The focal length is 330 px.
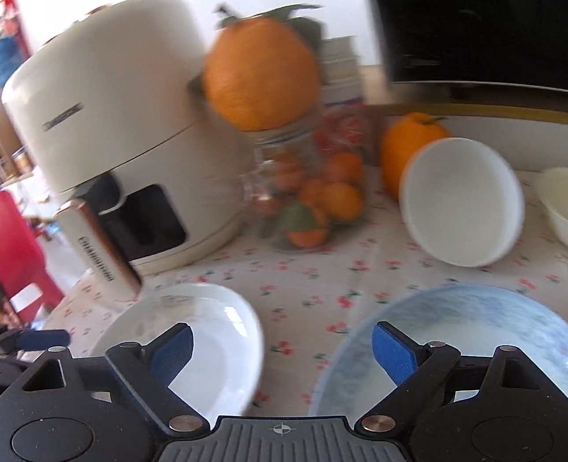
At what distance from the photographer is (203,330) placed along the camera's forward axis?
276mm

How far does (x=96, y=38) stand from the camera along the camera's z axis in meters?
0.220

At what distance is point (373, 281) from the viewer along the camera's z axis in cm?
27.4

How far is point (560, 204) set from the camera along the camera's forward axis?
0.874 ft

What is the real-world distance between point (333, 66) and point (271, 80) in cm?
14.0

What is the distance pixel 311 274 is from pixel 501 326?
17.0cm

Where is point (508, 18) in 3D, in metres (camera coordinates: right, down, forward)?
(0.232, -0.225, 0.228)

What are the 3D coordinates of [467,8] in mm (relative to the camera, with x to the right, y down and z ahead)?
(188, -233, 242)

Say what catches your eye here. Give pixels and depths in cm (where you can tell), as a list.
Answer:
- white bowl (461, 202): 25.9 cm
- blue-patterned plate (502, 340)

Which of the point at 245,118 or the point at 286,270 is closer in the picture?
the point at 245,118

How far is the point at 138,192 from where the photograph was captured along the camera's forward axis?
0.300 metres

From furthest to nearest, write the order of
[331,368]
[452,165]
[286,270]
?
[286,270] > [452,165] > [331,368]

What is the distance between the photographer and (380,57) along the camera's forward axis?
12.64 inches

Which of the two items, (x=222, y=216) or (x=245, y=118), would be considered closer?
(x=245, y=118)

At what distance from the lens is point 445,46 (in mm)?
280

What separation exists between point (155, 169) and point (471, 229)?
29.2cm

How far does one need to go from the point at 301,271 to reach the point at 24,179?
1322 mm

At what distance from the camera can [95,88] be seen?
0.788 feet
